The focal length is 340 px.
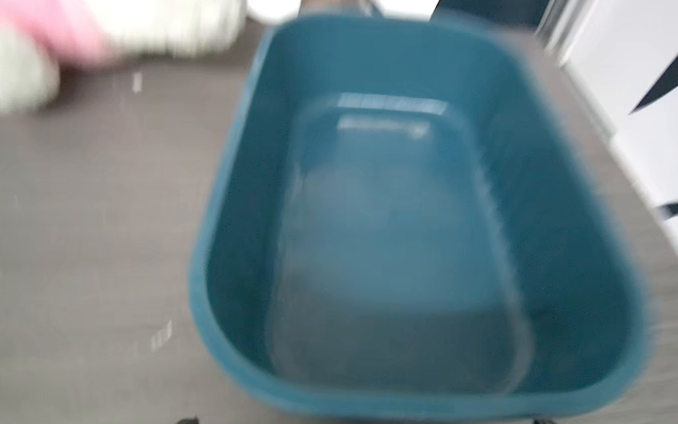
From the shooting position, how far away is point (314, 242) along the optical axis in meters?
0.22

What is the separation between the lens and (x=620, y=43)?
0.35 metres

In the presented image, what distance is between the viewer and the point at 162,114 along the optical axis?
29.0 centimetres

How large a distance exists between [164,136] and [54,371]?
0.16 metres

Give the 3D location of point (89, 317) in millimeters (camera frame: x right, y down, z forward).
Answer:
(-133, 54, 195)

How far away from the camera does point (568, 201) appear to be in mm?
175

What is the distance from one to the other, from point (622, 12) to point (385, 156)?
323mm

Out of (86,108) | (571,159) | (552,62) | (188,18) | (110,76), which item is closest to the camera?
(571,159)

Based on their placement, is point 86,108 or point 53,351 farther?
point 86,108

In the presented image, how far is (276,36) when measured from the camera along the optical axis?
0.811ft

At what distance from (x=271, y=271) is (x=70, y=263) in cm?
11.6

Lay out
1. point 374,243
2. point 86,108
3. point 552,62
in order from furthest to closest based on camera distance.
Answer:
point 552,62 > point 86,108 > point 374,243

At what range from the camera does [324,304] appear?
0.643 feet

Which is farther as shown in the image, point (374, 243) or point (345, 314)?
point (374, 243)

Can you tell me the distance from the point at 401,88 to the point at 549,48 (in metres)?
0.23

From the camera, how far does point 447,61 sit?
0.908 ft

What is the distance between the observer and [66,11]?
0.26 meters

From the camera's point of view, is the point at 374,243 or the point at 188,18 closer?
the point at 374,243

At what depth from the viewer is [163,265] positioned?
21.3 cm

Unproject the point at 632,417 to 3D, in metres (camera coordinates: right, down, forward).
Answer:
(0.155, 0.101, 0.155)

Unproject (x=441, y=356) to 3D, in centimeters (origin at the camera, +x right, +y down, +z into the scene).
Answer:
(5.7, 7.5, 17.7)

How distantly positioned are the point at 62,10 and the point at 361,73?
205mm

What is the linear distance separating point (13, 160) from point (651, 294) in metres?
0.44
